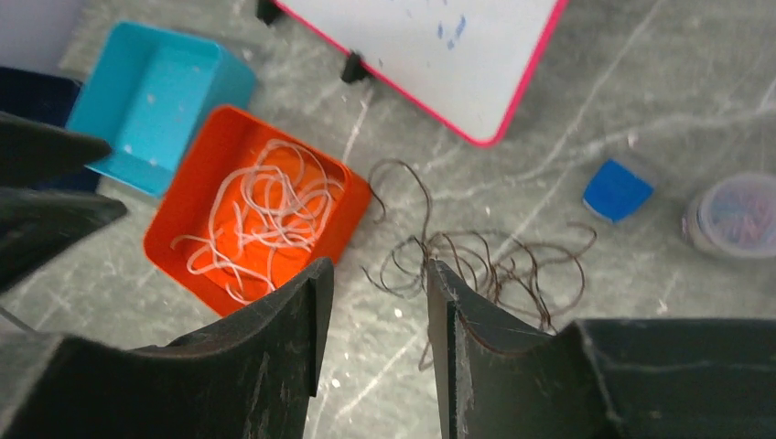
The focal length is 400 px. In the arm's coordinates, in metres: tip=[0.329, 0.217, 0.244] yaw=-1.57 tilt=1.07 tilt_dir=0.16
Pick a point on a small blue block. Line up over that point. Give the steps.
Small blue block: pixel (618, 191)
Where the gripper would land: (459, 279)
Gap right in the picture ≈ 0.137 m
Gap up in the picture ≈ 0.072 m
Picture right, in the arm's axes = (cos(yaw), sin(yaw)) = (cos(-1.57), sin(-1.57)) = (0.001, -1.000)
Picture up, in the arm's axes = (-sin(yaw), cos(yaw)) = (1.000, 0.001)
Move = gap right × picture right + gap up × picture up = 0.137 × (0.001, -1.000) + 0.072 × (1.000, 0.001) = (0.072, -0.137) m
Goal = tip + move = (0.329, 0.217) + (0.072, -0.137) = (0.401, 0.080) m
Length of the move = √(0.072² + (-0.137)²) = 0.155 m
Already lined up (within 0.02 m)? 0.155 ≥ 0.02, so no
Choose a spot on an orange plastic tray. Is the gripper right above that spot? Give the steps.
Orange plastic tray: pixel (232, 137)
Where the gripper would land: (459, 279)
Gap right in the picture ≈ -0.252 m
Gap up in the picture ≈ 0.162 m
Picture right, in the arm's axes = (cos(yaw), sin(yaw)) = (cos(-1.57), sin(-1.57)) = (0.001, -1.000)
Picture up, in the arm's axes = (-sin(yaw), cos(yaw)) = (1.000, 0.001)
Move = gap right × picture right + gap up × picture up = -0.252 × (0.001, -1.000) + 0.162 × (1.000, 0.001) = (0.162, 0.252) m
Goal = tip + move = (0.329, 0.217) + (0.162, 0.252) = (0.491, 0.469) m
Length of the move = √(0.162² + 0.252²) = 0.300 m
Lined up (within 0.02 m)? 0.300 ≥ 0.02, so no
